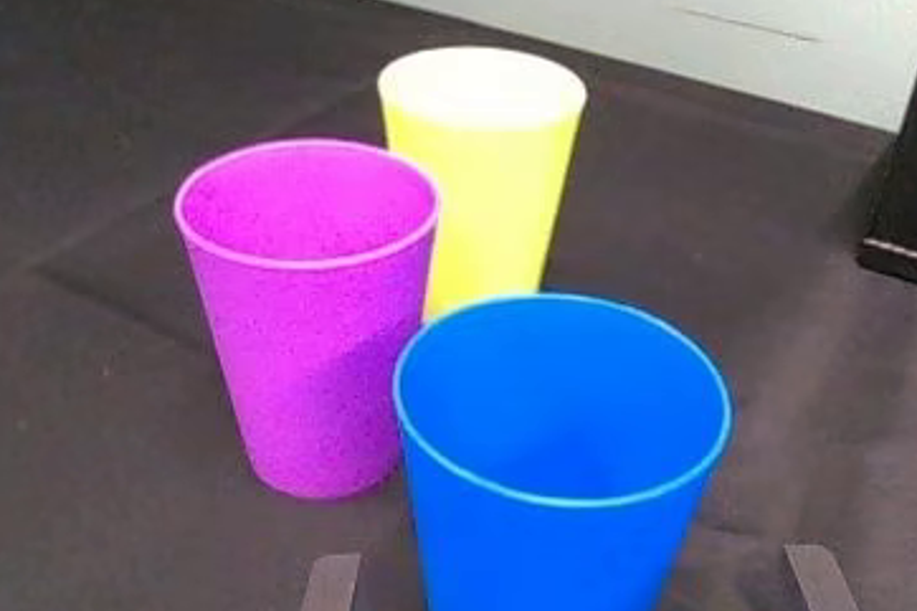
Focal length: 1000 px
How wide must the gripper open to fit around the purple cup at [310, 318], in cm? Around 5.5 centimetres, I'd say.
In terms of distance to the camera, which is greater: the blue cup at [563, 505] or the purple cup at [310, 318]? The purple cup.
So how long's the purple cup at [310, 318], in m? Around 0.093 metres, longest side.
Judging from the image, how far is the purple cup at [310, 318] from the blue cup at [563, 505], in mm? Somewhere around 93 millimetres.
